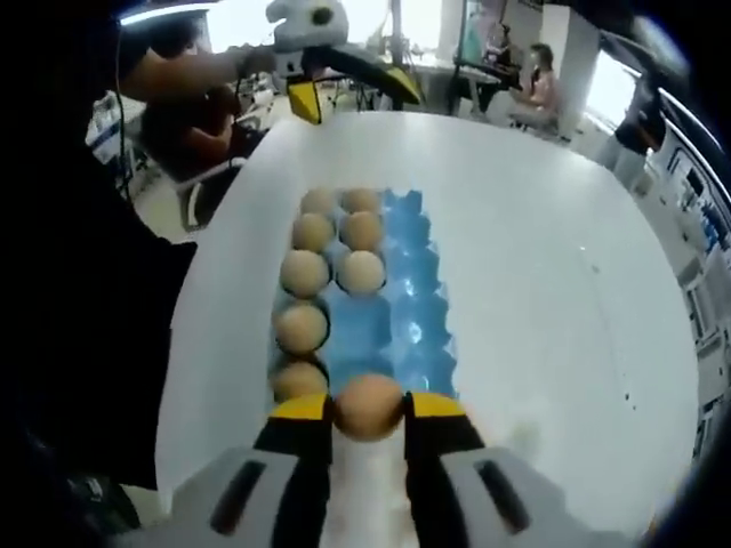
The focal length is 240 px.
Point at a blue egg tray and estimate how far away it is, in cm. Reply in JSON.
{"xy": [390, 331], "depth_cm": 17.6}
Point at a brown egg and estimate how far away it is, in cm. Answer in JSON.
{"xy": [369, 410], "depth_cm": 9.3}
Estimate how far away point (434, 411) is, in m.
0.085
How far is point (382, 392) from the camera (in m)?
0.103
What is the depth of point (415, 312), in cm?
19.2
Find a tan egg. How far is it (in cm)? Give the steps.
Position in the image: (361, 228)
Edges: (342, 231), (382, 231)
Span in the image = 382 - 342 = 40 px
Actual span ≈ 3.6 cm
Depth = focal length × actual span / span in the image = 240 × 3.6 / 40 = 21.6 cm
